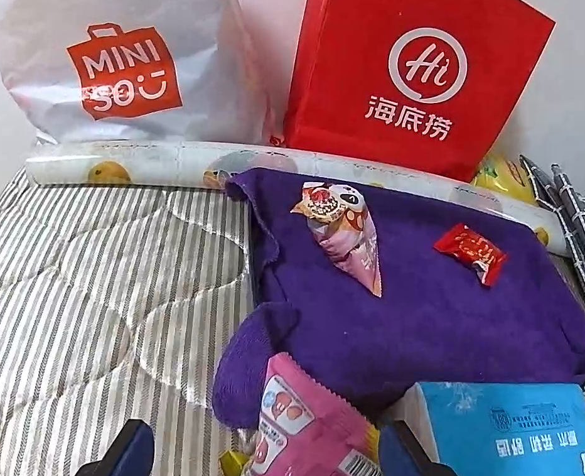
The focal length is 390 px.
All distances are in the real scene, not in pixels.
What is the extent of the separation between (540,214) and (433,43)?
259mm

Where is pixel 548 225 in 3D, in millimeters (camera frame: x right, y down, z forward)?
(338, -37, 432)

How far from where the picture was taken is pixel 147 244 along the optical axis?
29.3cm

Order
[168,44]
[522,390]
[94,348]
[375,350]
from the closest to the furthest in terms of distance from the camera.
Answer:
[522,390] → [94,348] → [375,350] → [168,44]

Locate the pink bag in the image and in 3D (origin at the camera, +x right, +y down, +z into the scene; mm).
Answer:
(311,474), at (9, 94, 134)

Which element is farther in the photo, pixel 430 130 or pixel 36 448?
pixel 430 130

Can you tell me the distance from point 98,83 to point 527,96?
0.566 m

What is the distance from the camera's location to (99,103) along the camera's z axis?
1.004 ft

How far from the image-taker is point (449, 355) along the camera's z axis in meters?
0.270

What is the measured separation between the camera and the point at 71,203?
1.022ft

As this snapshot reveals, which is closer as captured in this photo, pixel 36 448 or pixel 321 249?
pixel 36 448

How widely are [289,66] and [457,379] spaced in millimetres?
391

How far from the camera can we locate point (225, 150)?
33.8cm

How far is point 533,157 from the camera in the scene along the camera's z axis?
22.02 inches

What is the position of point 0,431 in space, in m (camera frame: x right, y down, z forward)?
(-0.172, 0.103, 0.156)

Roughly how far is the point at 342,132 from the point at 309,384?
11.67 inches

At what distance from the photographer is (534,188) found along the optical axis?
1.648 feet

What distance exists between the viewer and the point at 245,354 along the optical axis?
0.195 metres
